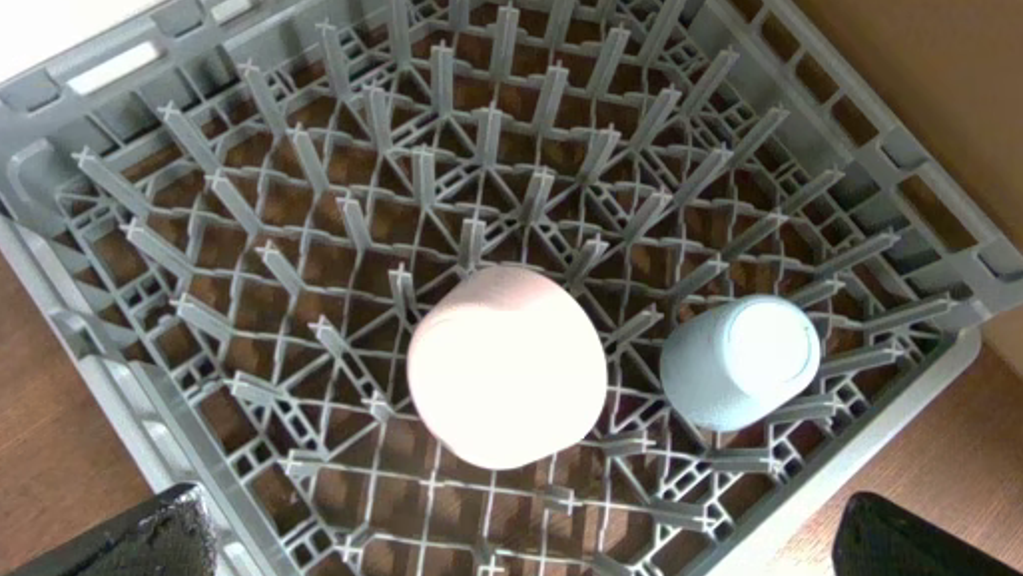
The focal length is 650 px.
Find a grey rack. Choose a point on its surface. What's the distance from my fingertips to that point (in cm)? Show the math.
Where the fingertips would meet: pixel (513, 522), depth: about 9.5 cm
Grey rack: pixel (425, 104), depth: about 49.2 cm
Ahead = object depth - fingertip depth = 49.2 - 9.5 = 39.7 cm
Right of the fingertips: about -6.7 cm
Down from the fingertips: about -17.2 cm
Distance = sqrt(ahead^2 + right^2 + down^2) = sqrt(39.7^2 + (-6.7)^2 + (-17.2)^2) = 43.8 cm
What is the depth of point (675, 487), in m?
0.440
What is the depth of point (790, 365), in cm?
34.3
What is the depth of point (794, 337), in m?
0.345
